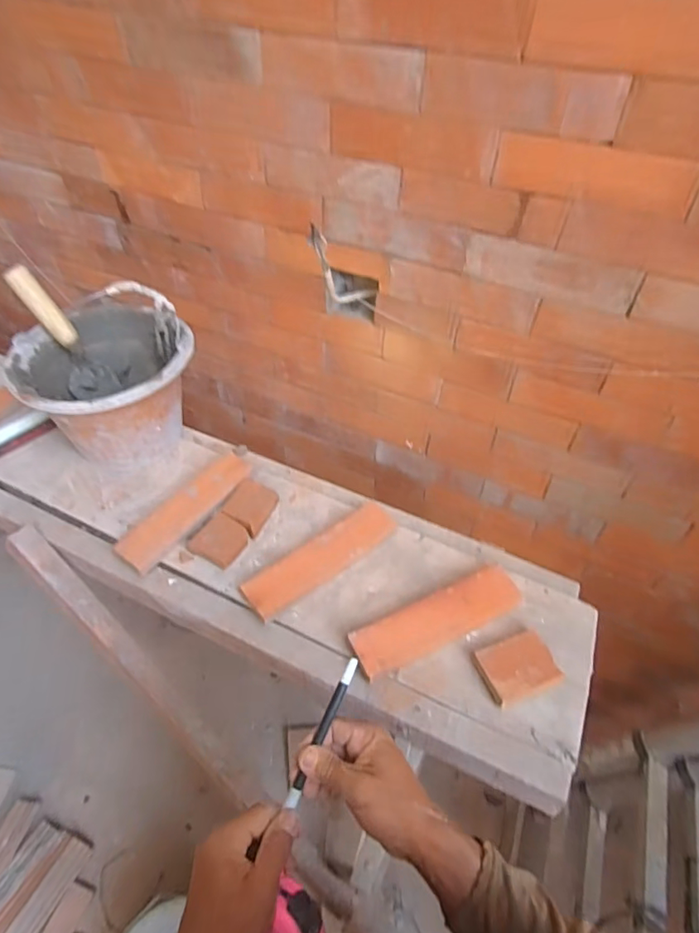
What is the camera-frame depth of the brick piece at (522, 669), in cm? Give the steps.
Edges: (484, 683), (549, 649)
Real size across the line of sight ~ 8.5 cm
Apparent size = sqrt((549 - 484)**2 + (683 - 649)**2) = 73 px
Focal length ~ 510 px
Distance from the camera = focal length * real size / apparent size = 510 * 8.5 / 73 = 59.4 cm
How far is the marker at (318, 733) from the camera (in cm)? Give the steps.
Edges: (354, 657), (288, 809)
Real size across the line of sight ~ 14.8 cm
Apparent size = sqrt((354 - 288)**2 + (809 - 657)**2) = 166 px
Distance from the camera = focal length * real size / apparent size = 510 * 14.8 / 166 = 45.5 cm
